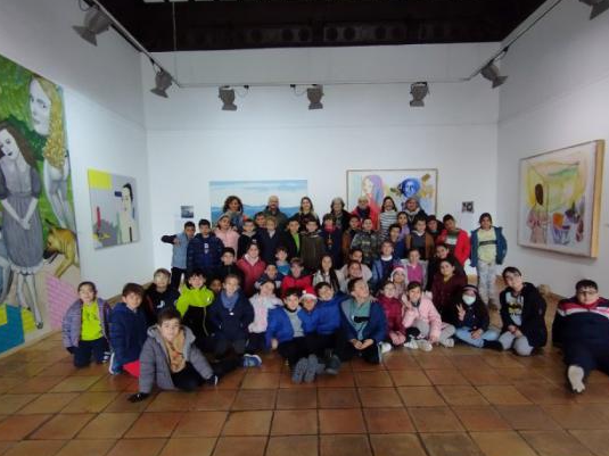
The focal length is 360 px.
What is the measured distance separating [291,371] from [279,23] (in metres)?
6.28

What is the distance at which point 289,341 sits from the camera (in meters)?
3.59

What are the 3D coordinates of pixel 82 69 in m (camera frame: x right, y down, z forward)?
(-3.20, -2.26, 5.47)

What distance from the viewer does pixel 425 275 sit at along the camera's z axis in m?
4.68

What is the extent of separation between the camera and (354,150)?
23.9 feet

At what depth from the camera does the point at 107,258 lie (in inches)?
225

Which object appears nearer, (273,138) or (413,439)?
(413,439)

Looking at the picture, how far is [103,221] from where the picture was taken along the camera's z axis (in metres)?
5.71

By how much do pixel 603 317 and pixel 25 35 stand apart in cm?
677

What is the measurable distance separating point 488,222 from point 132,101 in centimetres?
652

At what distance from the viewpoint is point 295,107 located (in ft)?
24.0

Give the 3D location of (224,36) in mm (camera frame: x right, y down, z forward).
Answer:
(-1471, -3528, 7028)

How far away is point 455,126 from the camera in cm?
725

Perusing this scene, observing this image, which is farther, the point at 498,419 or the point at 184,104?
the point at 184,104

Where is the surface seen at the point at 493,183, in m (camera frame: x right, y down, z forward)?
(3.86, -0.88, 7.28)

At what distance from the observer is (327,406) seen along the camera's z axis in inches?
104

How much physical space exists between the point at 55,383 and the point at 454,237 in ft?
16.8

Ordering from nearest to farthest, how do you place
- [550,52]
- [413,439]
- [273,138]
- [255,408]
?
[413,439] → [255,408] → [550,52] → [273,138]

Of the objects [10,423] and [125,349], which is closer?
[10,423]

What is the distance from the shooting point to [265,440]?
2248 mm

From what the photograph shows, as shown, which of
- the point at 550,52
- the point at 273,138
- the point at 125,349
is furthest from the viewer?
the point at 273,138

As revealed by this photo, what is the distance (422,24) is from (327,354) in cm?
642

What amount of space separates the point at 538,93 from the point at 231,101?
5287 millimetres
